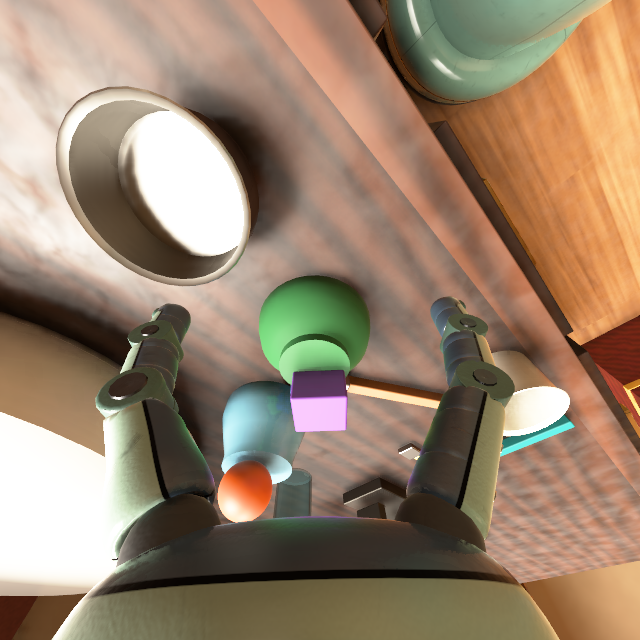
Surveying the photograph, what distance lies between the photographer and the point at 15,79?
0.162 m

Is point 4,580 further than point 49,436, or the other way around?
point 4,580

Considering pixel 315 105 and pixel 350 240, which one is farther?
pixel 350 240

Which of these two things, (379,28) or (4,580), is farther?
(4,580)

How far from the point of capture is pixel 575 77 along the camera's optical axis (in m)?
0.746

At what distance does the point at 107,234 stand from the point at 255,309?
0.126 metres

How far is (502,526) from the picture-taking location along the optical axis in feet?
2.000

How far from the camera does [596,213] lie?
3.150 ft

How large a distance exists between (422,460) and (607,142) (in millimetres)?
1346

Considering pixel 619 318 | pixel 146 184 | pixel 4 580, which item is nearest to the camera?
pixel 146 184

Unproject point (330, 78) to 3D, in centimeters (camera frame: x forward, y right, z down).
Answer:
(16.4, 0.7, -15.3)

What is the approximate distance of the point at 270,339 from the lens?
22.6 cm

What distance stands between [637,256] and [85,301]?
1.742m

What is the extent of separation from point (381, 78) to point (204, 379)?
327mm

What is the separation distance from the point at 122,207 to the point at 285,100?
14.0 centimetres

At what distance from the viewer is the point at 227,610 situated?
0.023 m

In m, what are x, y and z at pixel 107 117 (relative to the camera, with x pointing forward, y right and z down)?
(0.148, -0.121, -0.116)

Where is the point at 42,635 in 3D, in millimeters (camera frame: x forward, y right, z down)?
(847, -909, 1033)

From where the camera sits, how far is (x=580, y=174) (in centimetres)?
88.7

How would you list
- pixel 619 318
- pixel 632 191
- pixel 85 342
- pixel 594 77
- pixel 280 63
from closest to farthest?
pixel 280 63 < pixel 85 342 < pixel 594 77 < pixel 632 191 < pixel 619 318

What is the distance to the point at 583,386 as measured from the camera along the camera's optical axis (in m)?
0.333

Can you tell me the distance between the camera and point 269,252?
0.746ft

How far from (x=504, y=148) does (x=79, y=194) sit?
1.121 meters
